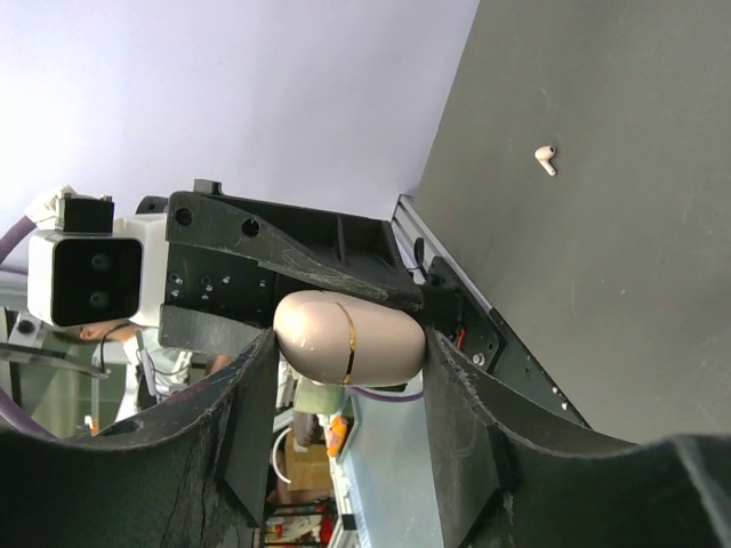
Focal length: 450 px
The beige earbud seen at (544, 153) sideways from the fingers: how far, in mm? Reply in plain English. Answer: Just about 177 mm right.
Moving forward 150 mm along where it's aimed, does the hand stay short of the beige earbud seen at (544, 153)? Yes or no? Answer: Yes.
